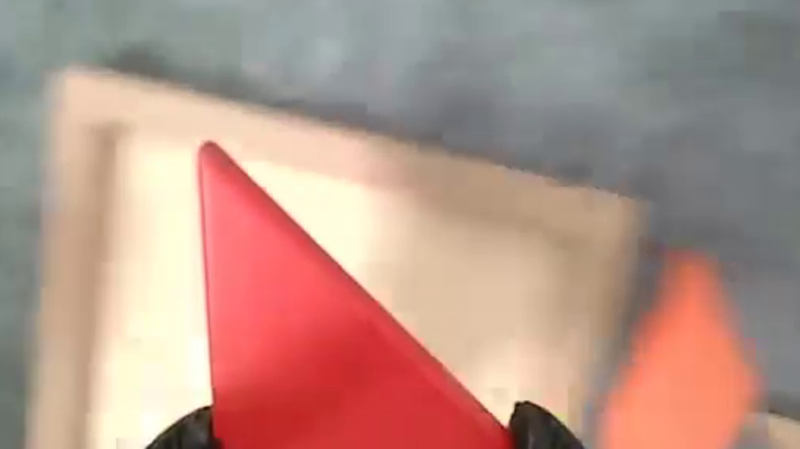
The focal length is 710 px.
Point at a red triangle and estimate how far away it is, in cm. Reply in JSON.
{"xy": [297, 361], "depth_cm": 10.7}
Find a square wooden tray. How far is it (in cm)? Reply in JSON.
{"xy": [66, 344], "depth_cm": 17.0}
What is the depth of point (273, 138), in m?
0.15
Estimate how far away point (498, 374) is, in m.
0.17
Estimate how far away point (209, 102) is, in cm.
15.1
